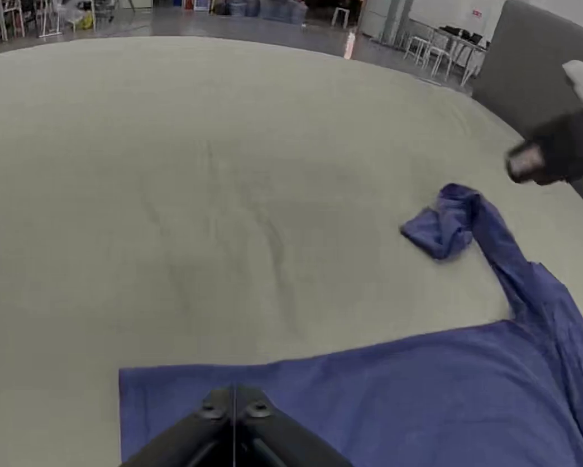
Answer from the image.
Give the depth of the point at (227, 248) relative to the camera. Measure in mm. Roughly is fine. 281 millimeters
Please report how much more distance separates the camera from the point at (65, 108) than from the point at (157, 219). Measure in mm. Roughly is fine. 135 millimeters
need distance the point at (53, 449) to the point at (325, 277)
Measure in mm. Roughly is fine. 252 millimeters
Figure out the depth difference between the point at (417, 110) and the closer point at (325, 277)
Measure in mm. Roughly is fine. 469 millimeters
Depth ordering question: the point at (180, 156) in front of the point at (53, 449) relative to the camera? Return a boolean. false
